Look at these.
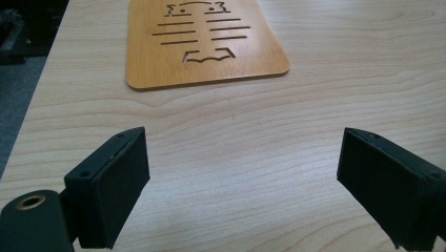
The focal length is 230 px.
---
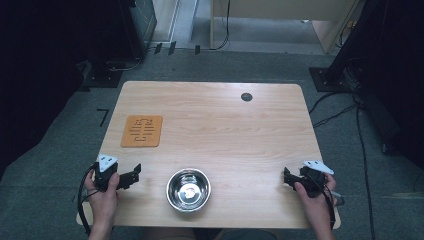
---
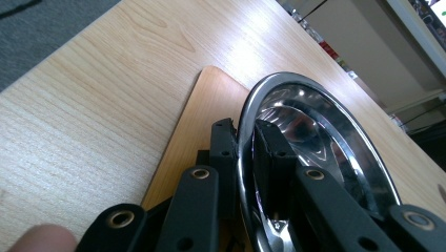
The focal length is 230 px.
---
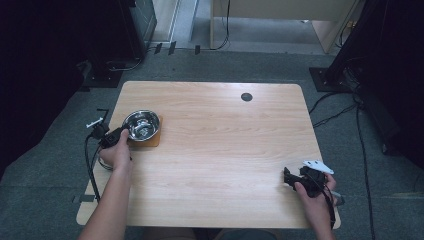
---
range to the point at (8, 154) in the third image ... 0.084 m.
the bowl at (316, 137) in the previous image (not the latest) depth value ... 0.181 m.
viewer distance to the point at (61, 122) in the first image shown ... 0.162 m.
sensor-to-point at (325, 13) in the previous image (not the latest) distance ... 1.373 m.
